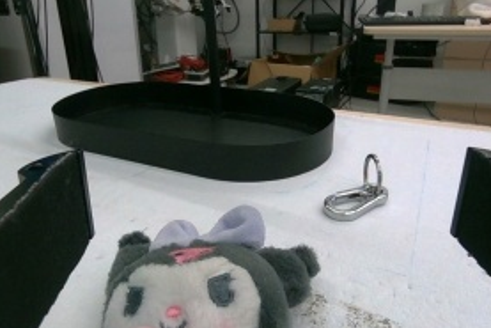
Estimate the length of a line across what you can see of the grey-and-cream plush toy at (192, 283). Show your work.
Actual size ≈ 7.8 cm
Endpoints: (107, 283), (309, 283)
Size in the image = 309 - 107 = 202 px
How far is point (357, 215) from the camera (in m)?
0.24
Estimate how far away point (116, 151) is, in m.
0.34
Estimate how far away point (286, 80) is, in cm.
204.8
